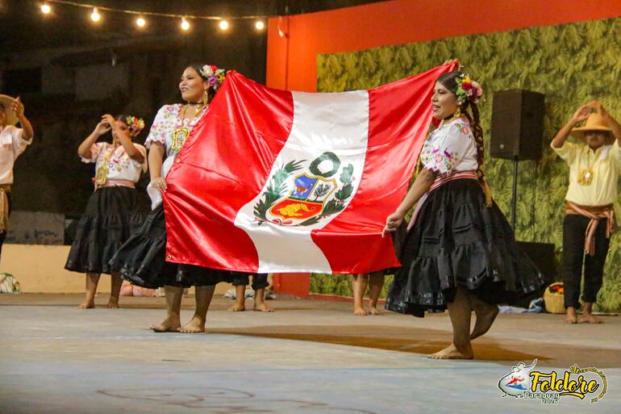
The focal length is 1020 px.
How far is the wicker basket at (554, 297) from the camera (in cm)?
931.2
